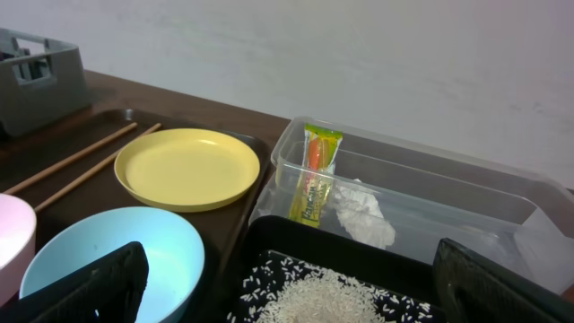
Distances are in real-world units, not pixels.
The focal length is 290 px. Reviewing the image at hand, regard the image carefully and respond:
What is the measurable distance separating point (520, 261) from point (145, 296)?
404mm

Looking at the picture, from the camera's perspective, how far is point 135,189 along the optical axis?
348 mm

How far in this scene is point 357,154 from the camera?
0.386 meters

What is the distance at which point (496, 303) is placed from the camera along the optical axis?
0.068 meters

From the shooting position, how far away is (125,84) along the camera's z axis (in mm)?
642

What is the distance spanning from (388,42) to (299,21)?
0.165 m

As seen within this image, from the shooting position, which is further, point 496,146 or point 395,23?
point 496,146

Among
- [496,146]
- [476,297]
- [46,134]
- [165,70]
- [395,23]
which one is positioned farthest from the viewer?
[165,70]

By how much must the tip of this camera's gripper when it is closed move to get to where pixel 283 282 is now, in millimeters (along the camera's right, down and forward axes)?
(0, 81, 181)

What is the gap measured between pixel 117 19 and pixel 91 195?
18.07 inches

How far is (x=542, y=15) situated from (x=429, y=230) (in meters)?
0.400

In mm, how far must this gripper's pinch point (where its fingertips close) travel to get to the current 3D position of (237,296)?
188

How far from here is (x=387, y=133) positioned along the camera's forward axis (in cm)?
58.4

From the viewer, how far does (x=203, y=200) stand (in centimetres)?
35.3

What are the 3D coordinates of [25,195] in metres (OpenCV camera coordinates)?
(-0.283, 0.038, 0.315)

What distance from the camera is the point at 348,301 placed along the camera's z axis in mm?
267

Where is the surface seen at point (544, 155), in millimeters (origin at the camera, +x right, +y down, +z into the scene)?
(484, -8, 535)

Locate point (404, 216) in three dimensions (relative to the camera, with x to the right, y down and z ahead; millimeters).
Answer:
(133, 62, 319)

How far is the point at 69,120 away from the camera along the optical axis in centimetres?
47.4

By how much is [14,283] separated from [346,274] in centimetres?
27.5

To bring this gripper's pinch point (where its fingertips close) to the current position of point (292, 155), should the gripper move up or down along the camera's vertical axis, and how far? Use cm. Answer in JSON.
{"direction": "up", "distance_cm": 4.0}

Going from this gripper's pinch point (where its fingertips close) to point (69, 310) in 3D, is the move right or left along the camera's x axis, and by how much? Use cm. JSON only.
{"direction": "left", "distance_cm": 4.7}

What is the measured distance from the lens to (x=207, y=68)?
0.615m

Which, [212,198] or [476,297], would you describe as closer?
[476,297]

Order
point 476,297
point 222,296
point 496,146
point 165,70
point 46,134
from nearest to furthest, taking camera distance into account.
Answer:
point 476,297
point 222,296
point 46,134
point 496,146
point 165,70

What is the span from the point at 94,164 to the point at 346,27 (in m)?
0.456

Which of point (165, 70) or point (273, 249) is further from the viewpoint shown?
point (165, 70)
